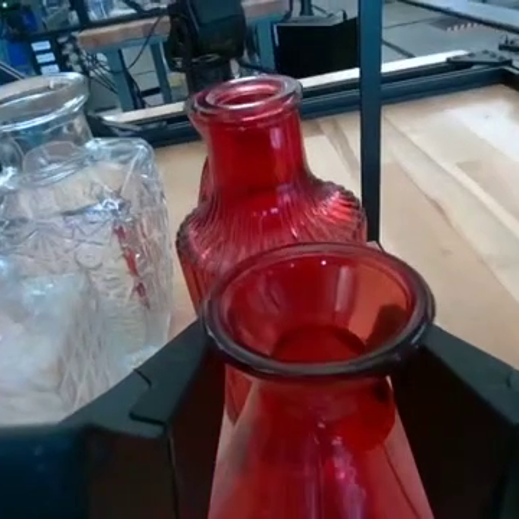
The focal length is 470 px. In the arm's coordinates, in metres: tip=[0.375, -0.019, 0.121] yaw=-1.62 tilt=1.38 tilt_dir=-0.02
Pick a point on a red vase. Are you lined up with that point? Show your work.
Red vase: at (317, 379)
Going straight down, the gripper lands at: (301, 338)
Offset right in the image ≈ 0.001 m
Offset up in the image ≈ -0.028 m
Image right, in the arm's axes = (cos(yaw), sin(yaw)) = (cos(-1.62), sin(-1.62)) = (-0.049, -0.999)
Image up, in the arm's axes = (-sin(yaw), cos(yaw)) = (0.999, -0.049)
Move = offset right × image right + offset up × image up = 0.001 × (-0.049, -0.999) + (-0.028) × (0.999, -0.049) = (-0.028, 0.000) m
Target = tip + move = (0.375, -0.019) + (-0.028, 0.000) = (0.347, -0.019) m
Distance to move = √((-0.028)² + 0.000²) = 0.028 m
Lined up (within 0.02 m)? 0.028 ≥ 0.02, so no
